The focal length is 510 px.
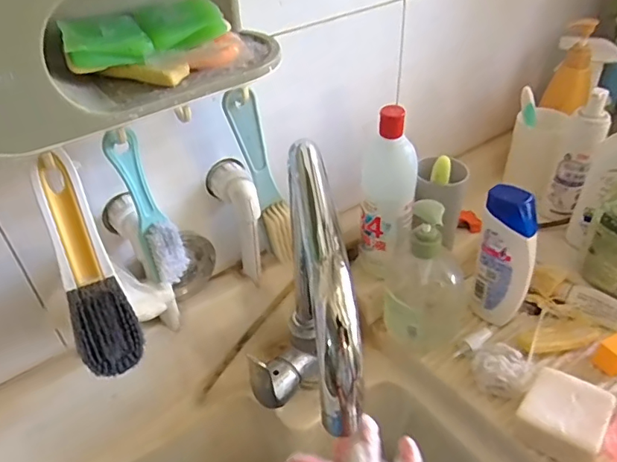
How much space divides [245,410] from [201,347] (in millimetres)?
95

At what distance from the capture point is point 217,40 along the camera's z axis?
376 millimetres

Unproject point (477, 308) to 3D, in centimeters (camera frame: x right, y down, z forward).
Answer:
(19.7, 9.1, 59.3)

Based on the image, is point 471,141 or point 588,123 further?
point 471,141

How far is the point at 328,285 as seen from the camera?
259 mm

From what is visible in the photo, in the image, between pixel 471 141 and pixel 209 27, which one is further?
pixel 471 141

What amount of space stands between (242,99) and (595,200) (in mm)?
436

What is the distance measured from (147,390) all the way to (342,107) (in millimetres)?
375

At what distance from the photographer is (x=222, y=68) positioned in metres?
0.371

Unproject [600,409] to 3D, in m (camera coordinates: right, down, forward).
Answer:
(0.255, 0.156, 0.442)

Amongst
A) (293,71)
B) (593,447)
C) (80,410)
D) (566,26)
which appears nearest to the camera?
(593,447)

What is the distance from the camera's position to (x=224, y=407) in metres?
0.572

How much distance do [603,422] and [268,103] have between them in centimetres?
45.1

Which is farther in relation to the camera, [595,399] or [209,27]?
[595,399]

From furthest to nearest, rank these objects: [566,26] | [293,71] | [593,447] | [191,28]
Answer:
[566,26] → [293,71] → [593,447] → [191,28]

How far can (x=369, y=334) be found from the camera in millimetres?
608

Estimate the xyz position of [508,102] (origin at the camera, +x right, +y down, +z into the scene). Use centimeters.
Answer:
(31.4, -20.2, 79.6)

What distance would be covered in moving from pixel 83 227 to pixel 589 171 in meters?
0.567

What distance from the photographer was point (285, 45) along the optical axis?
555 millimetres

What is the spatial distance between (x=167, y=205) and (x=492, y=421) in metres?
0.380

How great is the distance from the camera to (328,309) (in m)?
0.253

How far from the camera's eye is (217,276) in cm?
57.8

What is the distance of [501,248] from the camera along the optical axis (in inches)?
20.71
